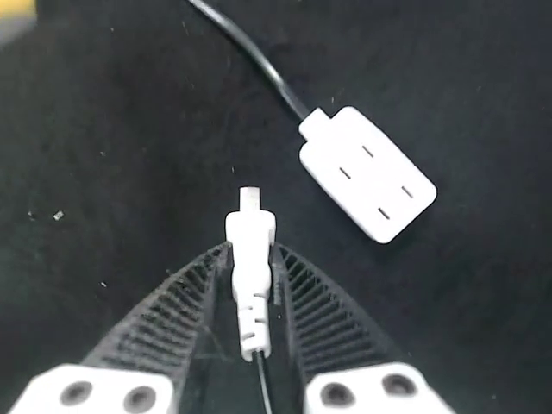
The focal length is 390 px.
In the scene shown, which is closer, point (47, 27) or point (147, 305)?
point (147, 305)

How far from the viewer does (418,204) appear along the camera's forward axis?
14.3 cm

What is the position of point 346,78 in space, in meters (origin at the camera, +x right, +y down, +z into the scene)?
(0.032, -0.052, 0.166)

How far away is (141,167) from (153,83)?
1.47 inches

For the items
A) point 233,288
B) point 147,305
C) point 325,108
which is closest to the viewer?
point 147,305

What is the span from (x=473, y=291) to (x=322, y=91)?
0.345 ft

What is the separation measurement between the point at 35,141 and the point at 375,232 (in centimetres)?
15.3

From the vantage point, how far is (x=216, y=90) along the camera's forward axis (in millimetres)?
170

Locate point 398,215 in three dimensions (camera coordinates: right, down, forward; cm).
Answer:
(4.7, 0.5, 14.4)

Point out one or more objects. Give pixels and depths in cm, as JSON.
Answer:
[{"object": "white two-prong plug", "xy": [249, 228], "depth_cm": 12.7}, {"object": "white outlet socket", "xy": [366, 181], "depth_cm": 14.3}]

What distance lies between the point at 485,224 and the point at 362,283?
0.183 feet

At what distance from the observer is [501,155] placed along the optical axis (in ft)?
0.53

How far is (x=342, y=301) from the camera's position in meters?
0.10

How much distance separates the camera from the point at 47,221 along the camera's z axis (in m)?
0.18

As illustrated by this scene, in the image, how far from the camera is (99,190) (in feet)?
0.58

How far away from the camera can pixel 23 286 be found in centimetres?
18.0

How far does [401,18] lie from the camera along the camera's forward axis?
0.536 feet

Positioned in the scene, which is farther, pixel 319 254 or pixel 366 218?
pixel 319 254
